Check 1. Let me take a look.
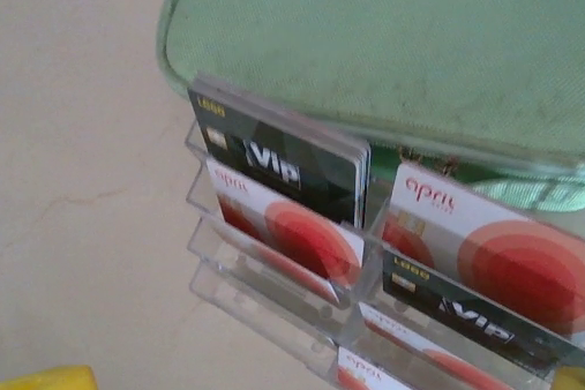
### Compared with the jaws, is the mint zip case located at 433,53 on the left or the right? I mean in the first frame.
Relative to my fingers, the mint zip case located at 433,53 is on my right.

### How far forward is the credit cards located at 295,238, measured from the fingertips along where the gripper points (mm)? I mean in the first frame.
Looking down the gripper's axis, the fingertips are behind the credit cards located at 295,238 by 120 millimetres.

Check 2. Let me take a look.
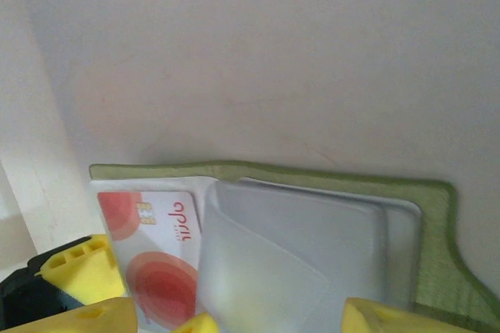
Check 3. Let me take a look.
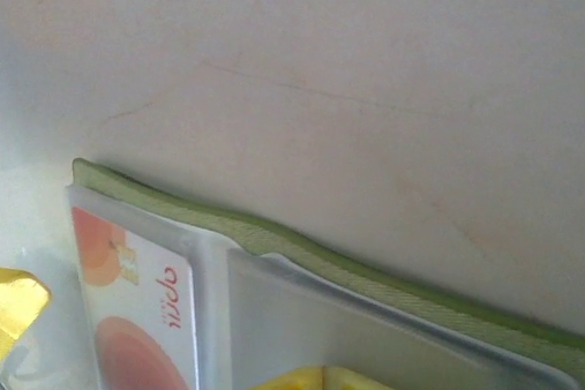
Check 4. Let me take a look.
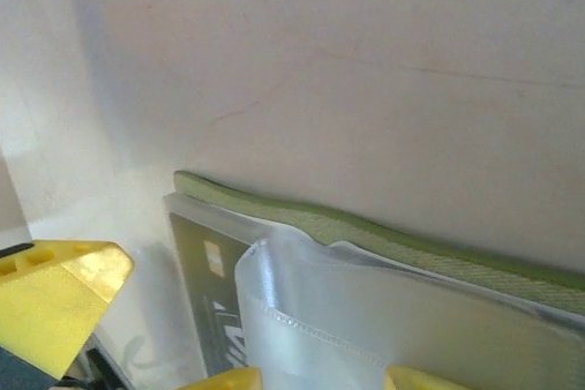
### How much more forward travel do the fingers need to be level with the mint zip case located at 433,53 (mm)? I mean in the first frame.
Along the gripper's pointing direction, the mint zip case located at 433,53 lies ahead of the fingertips by 140 millimetres.

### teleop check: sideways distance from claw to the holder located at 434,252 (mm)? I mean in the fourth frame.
Lining my fingers up with the holder located at 434,252 takes a sideways move of 21 millimetres to the right.

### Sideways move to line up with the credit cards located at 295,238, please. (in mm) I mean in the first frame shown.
The horizontal offset in the image from the tool tip to the credit cards located at 295,238 is 12 millimetres to the left.

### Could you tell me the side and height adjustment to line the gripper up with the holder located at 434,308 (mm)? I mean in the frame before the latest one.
Centering the claw on the holder located at 434,308 means moving it 20 millimetres to the right and 21 millimetres up.

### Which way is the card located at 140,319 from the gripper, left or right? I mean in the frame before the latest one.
In the photo, the card located at 140,319 is found to the left of the gripper.

